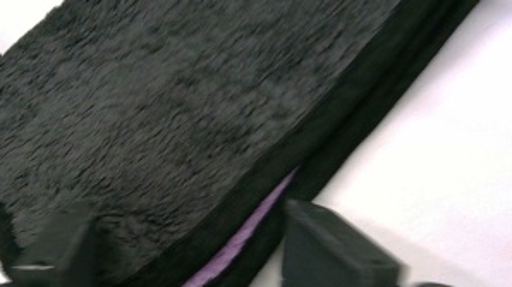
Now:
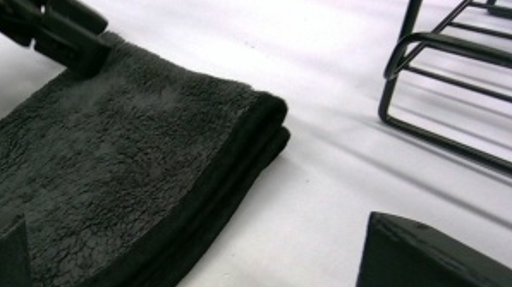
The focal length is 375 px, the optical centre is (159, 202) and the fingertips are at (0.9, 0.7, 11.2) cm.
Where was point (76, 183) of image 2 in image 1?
[224, 26]
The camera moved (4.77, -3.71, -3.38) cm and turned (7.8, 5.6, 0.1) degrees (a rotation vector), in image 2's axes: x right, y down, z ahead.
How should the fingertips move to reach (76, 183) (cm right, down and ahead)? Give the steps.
Match in image 1: (224, 26)
Lens distortion: small
Without the rotation = (224, 26) rotated by (-7.8, -5.6, -0.1) degrees = (184, 86)
Disparity in x = 184 - 76 = 108 px
Pixels from centre = 184 - 159 = 25 px
Depth = (focal length × move right - pixels from centre × move ahead) / disparity = (375 × 4.77 - 25 × (-3.38)) / 108 = (1788.75 - (-84.5)) / 108 = 1873.25 / 108 = 17.3 cm
Right of the camera = (x - centre x) × depth / focal length = (76 - 159) × 17.3 / 375 = -3.8 cm
Down from the camera = (y - centre y) × depth / focal length = (183 - 202) × 17.3 / 375 = -0.9 cm
From the fingertips = (right, down, depth) - fingertips = (-3.8, -0.9, 17.3) - (0.9, 0.7, 11.2) = (-4.7, -1.6, 6.1) cm
Would the fingertips close on that exact spot? no
